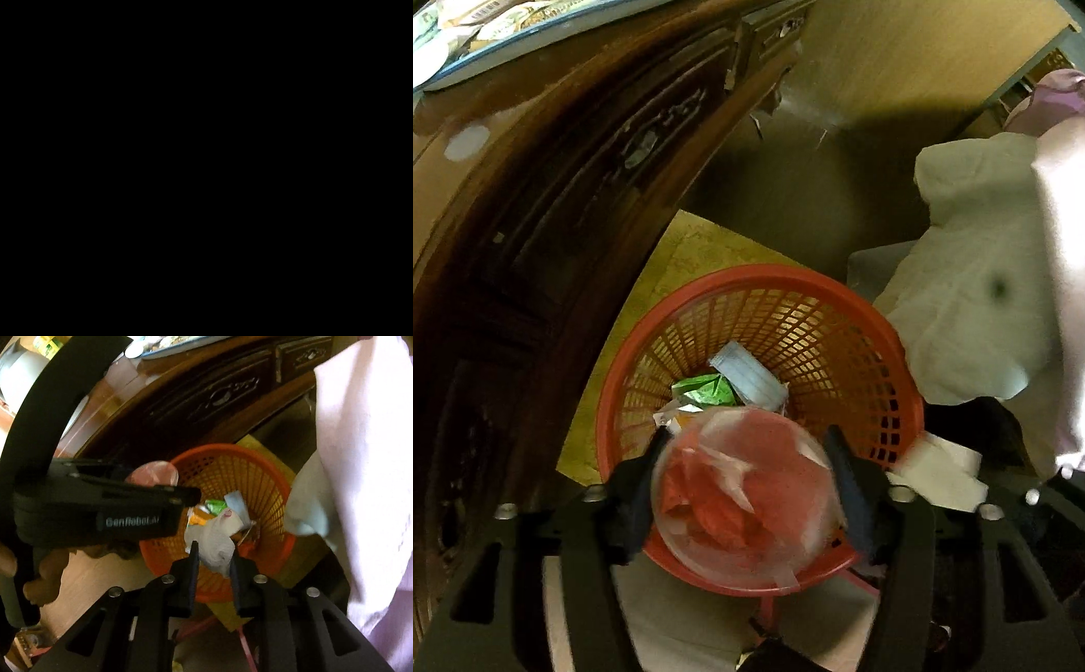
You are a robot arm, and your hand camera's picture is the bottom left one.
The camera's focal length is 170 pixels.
estimated depth of the crumpled white paper towel located at (220, 544) = 11.4 cm
larger camera distance the surface at (105, 378) or the surface at (349, 548) = The surface at (105, 378)
far object the surface at (237, 470) vs the surface at (151, 550) = The surface at (237, 470)
the surface at (250, 362) distance from lens = 25.4 cm
measured depth of the surface at (179, 462) = 25.1 cm
